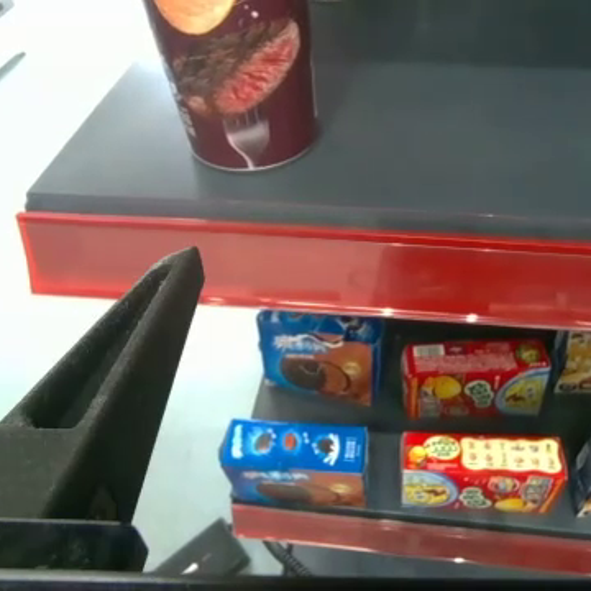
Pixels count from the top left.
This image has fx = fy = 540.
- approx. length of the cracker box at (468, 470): 0.15 meters
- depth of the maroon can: 0.21 meters
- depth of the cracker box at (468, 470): 0.48 meters
